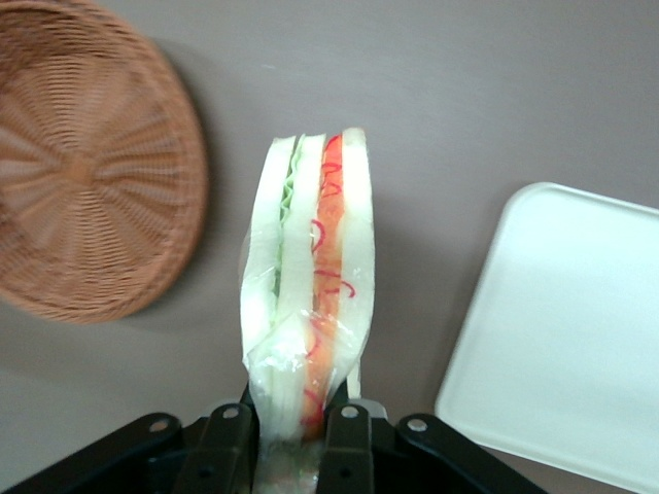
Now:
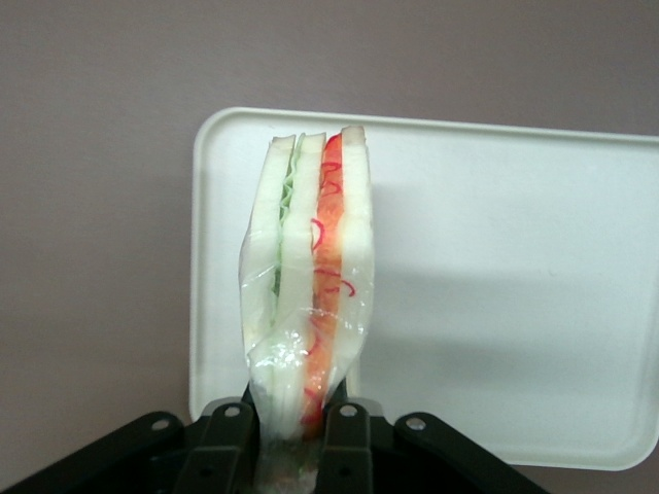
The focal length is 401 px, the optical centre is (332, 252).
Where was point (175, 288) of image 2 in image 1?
[448, 309]
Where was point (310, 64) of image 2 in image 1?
[623, 154]
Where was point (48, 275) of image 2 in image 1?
hidden
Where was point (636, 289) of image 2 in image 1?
out of view
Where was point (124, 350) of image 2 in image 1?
[391, 347]
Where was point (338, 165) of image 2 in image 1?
moved
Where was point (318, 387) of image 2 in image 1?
moved
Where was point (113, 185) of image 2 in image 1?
[422, 219]
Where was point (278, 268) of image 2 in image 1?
moved
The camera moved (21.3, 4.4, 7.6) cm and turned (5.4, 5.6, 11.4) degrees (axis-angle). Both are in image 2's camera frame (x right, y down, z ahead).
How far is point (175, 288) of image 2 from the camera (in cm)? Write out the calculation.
In image 1: (448, 309)
Lens distortion: small
Without the rotation = (448, 309) rotated by (-5.4, -5.6, -11.4) degrees = (421, 326)
Parallax in x = 421 - 175 = 246 px
Pixels from centre = 421 - 332 = 89 px
Depth = (focal length * move right - pixels from centre * move ahead) / parallax = (401 * 21.3 - 89 * 7.6) / 246 = (8541.3 - 676.4) / 246 = 7864.9 / 246 = 32.0 cm
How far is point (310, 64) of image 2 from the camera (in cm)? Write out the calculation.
In image 1: (623, 154)
Lens distortion: small
Without the rotation = (623, 154) rotated by (-5.4, -5.6, -11.4) degrees = (542, 151)
Parallax in x = 542 - 310 = 232 px
Pixels from centre = 542 - 332 = 210 px
Depth = (focal length * move right - pixels from centre * move ahead) / parallax = (401 * 21.3 - 210 * 7.6) / 232 = (8541.3 - 1596) / 232 = 6945.3 / 232 = 29.9 cm
